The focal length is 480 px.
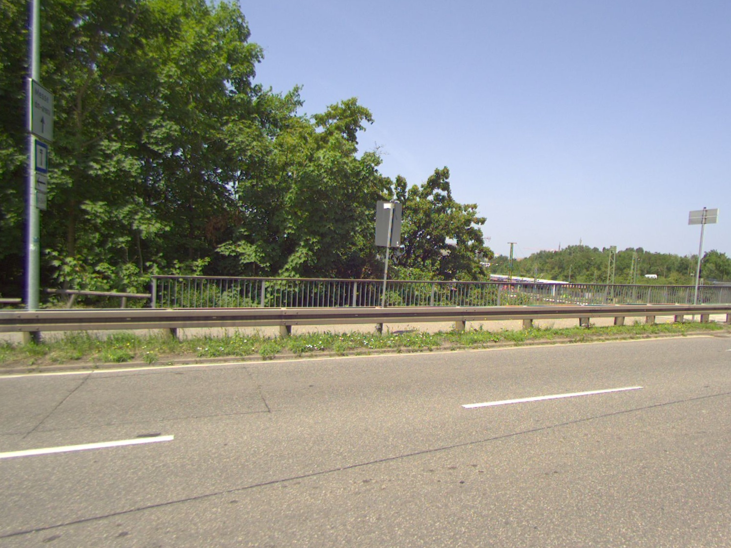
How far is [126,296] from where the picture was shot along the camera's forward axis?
11.8 metres

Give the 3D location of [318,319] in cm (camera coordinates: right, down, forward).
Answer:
(-89, 85, 931)

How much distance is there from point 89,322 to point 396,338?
5302 mm

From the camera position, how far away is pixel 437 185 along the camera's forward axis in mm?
18900

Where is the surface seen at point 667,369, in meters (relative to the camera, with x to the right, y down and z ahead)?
(5.03, 1.52, 7.63)

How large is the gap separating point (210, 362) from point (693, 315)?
14.2 meters

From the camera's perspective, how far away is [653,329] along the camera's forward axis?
493 inches

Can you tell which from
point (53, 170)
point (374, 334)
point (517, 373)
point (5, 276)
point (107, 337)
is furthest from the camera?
point (5, 276)

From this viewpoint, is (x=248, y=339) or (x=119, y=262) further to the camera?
(x=119, y=262)

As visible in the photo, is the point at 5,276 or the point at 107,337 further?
the point at 5,276

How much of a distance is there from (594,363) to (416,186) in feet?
38.9

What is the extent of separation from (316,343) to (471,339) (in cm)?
342

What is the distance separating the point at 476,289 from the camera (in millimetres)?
16714

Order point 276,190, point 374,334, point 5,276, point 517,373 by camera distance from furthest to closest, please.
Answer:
point 5,276 > point 276,190 > point 374,334 > point 517,373

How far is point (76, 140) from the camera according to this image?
11594 mm

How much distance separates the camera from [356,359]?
8.46 meters

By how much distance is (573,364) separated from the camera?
25.8ft

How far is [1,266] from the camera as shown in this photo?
1547 centimetres

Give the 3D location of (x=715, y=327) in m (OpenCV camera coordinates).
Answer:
(10.28, 1.51, 13.44)

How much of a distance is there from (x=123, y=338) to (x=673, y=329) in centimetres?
1325

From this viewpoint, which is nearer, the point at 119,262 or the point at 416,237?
the point at 119,262

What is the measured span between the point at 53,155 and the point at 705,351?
1466cm

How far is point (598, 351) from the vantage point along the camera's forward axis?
926 centimetres
